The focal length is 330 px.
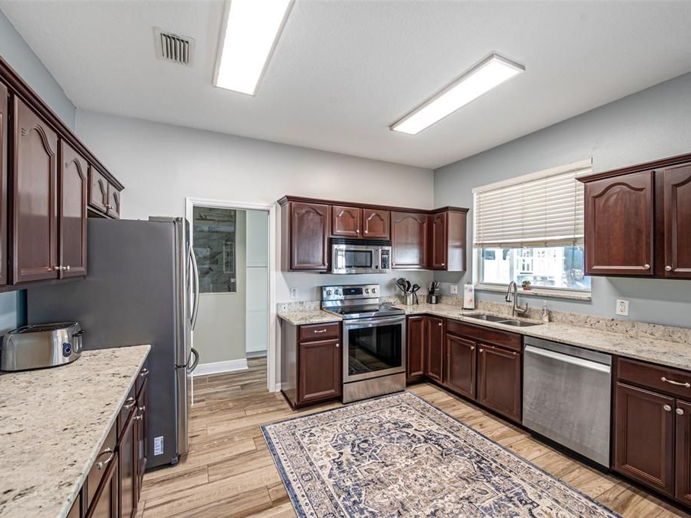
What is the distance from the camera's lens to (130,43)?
218cm

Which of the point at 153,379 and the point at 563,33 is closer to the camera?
the point at 563,33

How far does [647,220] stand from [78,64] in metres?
4.22

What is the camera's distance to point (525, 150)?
11.5ft

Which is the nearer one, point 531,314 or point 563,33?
point 563,33

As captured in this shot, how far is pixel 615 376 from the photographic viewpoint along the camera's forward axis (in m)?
2.18

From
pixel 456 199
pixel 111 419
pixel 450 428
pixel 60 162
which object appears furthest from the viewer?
pixel 456 199

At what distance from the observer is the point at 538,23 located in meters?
1.88

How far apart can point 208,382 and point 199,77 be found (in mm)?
3382

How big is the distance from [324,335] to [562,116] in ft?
10.3

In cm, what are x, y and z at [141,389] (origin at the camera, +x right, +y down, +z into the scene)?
(-129, 83, 212)

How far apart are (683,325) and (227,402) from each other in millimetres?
4066

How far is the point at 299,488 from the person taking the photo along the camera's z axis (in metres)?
2.19

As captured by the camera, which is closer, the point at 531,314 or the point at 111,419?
the point at 111,419

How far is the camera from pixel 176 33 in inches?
81.8

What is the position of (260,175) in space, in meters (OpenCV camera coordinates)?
(-0.98, -0.97, 3.82)

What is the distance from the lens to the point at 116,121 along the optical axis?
10.6 ft

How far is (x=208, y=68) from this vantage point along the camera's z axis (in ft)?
7.92

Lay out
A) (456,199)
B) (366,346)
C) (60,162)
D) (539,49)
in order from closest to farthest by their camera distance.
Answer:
(60,162), (539,49), (366,346), (456,199)

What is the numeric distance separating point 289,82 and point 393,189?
2414 millimetres

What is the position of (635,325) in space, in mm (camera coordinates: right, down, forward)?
(2331, 538, 2533)

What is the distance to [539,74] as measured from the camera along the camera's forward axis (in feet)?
7.73

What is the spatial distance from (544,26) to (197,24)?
2077mm
